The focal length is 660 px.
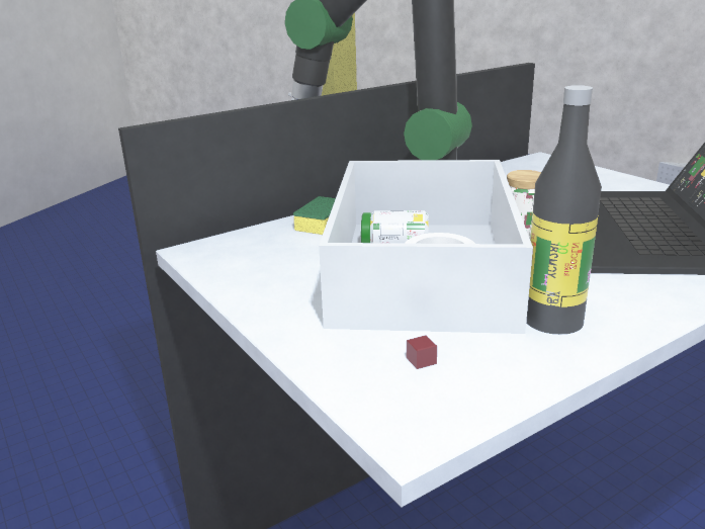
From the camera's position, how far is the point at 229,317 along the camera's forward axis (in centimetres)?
90.6

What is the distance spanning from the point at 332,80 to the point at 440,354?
6.874ft

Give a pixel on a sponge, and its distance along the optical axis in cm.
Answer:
(314,215), 115.9 cm

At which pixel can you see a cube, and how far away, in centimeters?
(421, 352), 76.9 centimeters

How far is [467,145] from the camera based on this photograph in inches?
60.27

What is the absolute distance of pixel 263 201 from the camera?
127.1cm

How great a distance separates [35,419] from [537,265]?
1738 mm

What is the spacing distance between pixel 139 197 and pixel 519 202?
640mm

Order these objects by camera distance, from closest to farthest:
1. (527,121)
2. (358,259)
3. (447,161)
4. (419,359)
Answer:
(419,359), (358,259), (447,161), (527,121)

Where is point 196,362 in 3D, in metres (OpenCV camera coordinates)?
(-0.312, 0.196, 1.308)

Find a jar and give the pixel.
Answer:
(392, 226)

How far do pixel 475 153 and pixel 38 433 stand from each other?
1486 millimetres

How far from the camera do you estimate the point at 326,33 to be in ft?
4.22

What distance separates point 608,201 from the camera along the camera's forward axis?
1.24 m

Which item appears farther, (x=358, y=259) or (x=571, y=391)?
(x=358, y=259)

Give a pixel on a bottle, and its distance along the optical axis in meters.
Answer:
(564, 224), 0.778 meters

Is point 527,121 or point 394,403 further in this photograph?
point 527,121

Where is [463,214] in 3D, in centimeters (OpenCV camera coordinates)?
(19.8, -8.8, 117.4)

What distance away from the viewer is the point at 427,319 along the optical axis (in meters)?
0.85

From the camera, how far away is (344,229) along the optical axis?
3.322 feet

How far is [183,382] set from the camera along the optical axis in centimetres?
130.6
